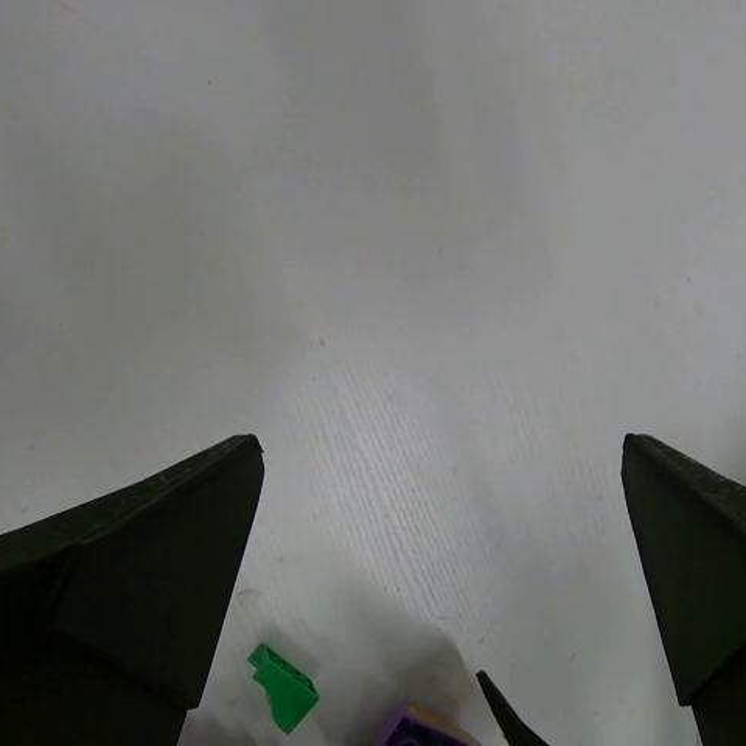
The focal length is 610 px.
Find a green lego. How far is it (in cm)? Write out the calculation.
Location: (292, 695)
Edges: (248, 657), (306, 714)
Size in pixels = sqrt((306 - 248)^2 + (714 - 657)^2) = 81 px
Real size: about 3.5 cm
Distance from the camera = focal length * real size / size in pixels = 610 * 3.5 / 81 = 26.4 cm
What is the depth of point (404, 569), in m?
0.292
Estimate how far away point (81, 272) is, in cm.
22.3
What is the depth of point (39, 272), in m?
0.217
